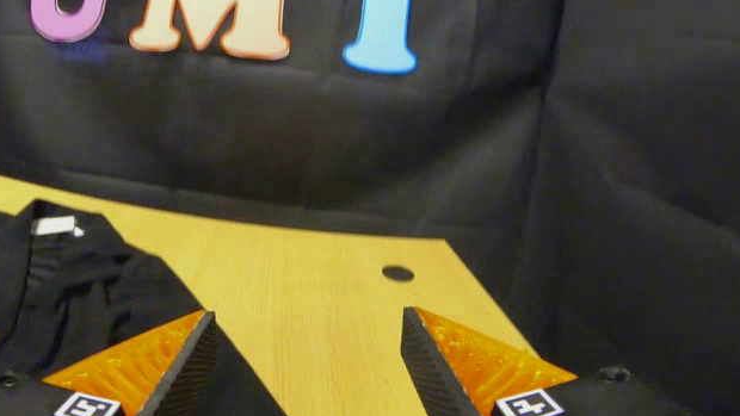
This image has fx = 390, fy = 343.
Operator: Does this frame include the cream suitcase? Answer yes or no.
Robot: no
Operator: Find the wooden table. Give the pixel, then the depth in m.
Robot: (312, 300), 0.476 m
Operator: what depth is pixel (65, 30) at
Measure in m.
Robot: 0.626 m
Operator: Find a white label and give the pixel.
Robot: (55, 224)
Operator: How far is pixel (593, 43) from me, looking through this camera in m?
Robot: 0.716 m
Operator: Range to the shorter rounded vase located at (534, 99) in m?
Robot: shorter rounded vase not found
